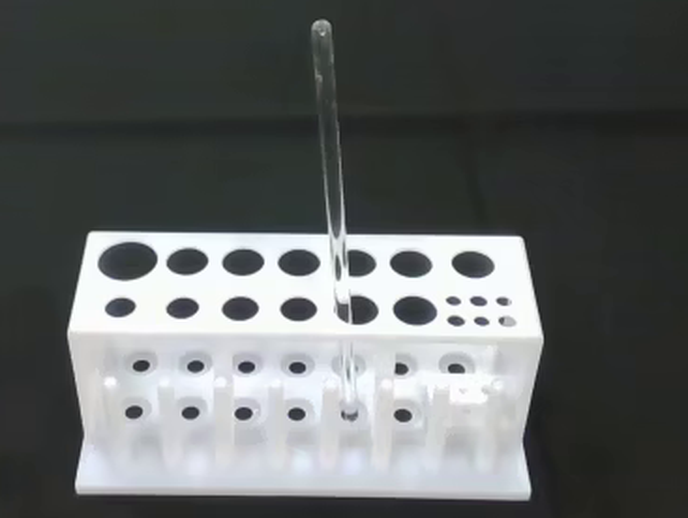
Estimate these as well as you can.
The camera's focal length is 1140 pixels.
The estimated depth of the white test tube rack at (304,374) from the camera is 58 cm.
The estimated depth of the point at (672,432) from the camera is 63 cm.
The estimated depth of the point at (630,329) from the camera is 68 cm.
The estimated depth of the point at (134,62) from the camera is 85 cm.
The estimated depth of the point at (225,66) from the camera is 86 cm.
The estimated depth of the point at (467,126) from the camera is 81 cm.
